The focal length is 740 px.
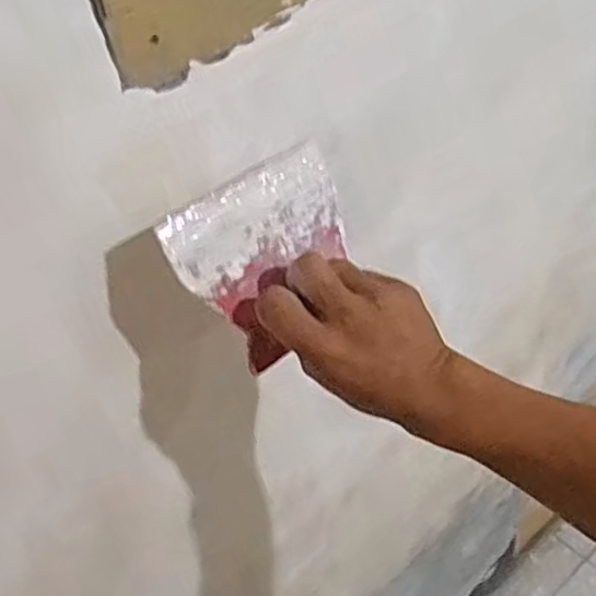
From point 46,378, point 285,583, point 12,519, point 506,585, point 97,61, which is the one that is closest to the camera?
point 97,61

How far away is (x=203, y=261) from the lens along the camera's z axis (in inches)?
17.42

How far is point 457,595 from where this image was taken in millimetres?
1266

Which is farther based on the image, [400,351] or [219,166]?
[219,166]

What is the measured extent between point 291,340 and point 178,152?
132 millimetres

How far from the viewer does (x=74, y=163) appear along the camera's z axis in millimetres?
416

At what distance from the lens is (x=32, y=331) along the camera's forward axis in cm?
45.0

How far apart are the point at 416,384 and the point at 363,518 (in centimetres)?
50.4

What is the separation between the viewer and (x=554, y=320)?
100.4 cm

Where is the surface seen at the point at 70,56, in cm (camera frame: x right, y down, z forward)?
(-11.2, -12.1, 39.2)

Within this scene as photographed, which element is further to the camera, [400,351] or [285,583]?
[285,583]

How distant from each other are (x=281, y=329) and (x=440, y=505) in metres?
0.704

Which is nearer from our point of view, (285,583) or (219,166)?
(219,166)

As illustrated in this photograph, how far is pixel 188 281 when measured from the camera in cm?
43.9

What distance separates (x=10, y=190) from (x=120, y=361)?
0.139 m

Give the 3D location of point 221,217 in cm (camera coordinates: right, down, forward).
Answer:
(-4.3, -4.7, 44.8)

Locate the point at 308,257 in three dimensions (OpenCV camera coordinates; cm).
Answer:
(0.8, -2.3, 44.2)

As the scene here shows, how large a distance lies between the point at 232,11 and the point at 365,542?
0.703 metres

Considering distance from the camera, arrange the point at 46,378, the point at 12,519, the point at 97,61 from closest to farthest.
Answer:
the point at 97,61, the point at 46,378, the point at 12,519

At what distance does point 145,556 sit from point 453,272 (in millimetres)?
398

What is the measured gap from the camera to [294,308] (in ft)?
1.431

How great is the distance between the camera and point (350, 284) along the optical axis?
0.441m

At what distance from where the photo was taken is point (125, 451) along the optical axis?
0.545 metres
